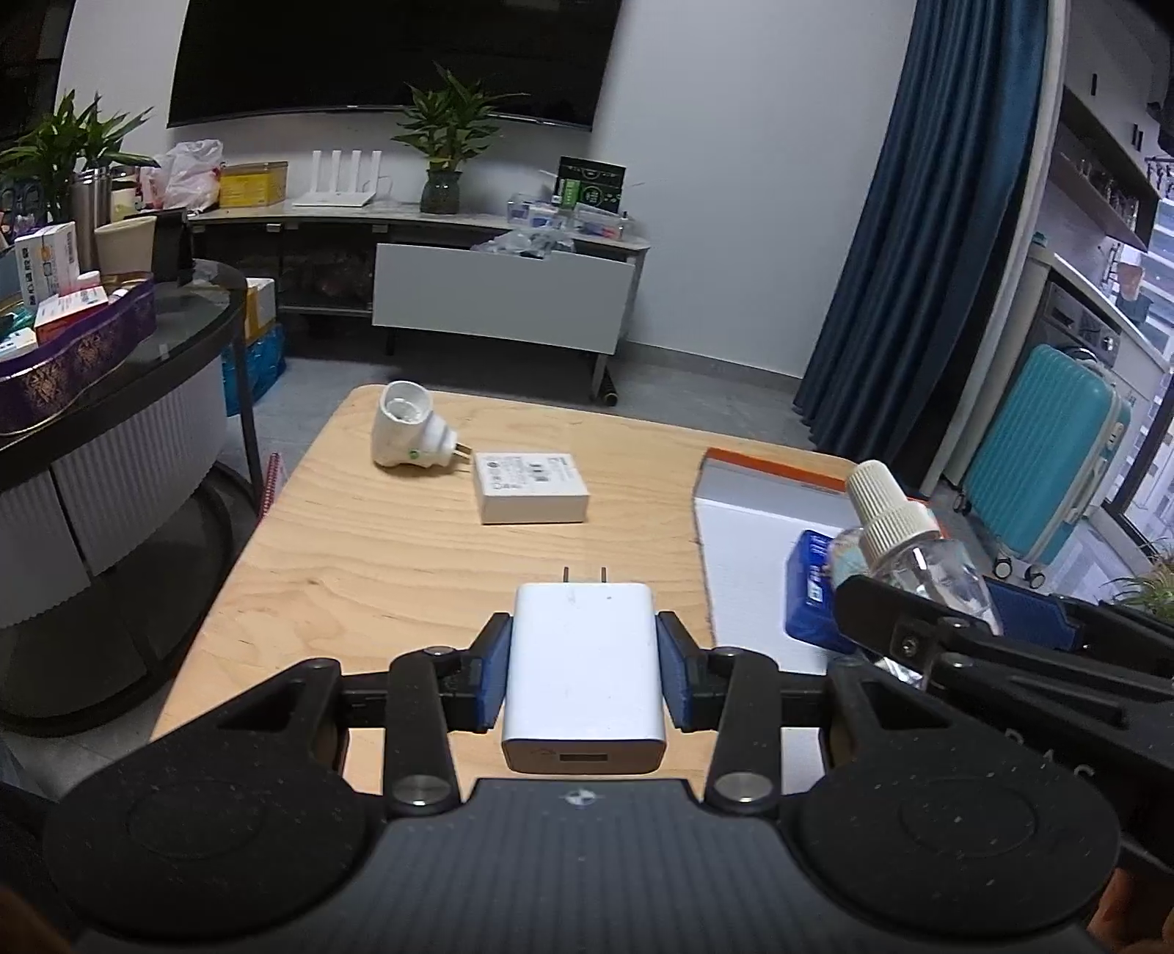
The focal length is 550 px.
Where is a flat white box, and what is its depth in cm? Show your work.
Pixel: (530, 486)
Opposite edges: (474, 488), (587, 488)
Size in the image = 587 - 474 = 113 px
True size ≈ 7.5 cm
Distance = focal length * true size / size in the image = 550 * 7.5 / 113 = 36.5 cm
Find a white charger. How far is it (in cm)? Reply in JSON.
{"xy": [584, 675], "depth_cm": 12.0}
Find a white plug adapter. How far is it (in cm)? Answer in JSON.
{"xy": [406, 435], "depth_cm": 35.9}
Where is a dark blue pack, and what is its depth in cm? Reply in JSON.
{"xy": [810, 594], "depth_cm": 30.8}
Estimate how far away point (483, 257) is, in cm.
105.4
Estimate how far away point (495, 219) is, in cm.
120.0
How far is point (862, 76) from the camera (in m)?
1.10
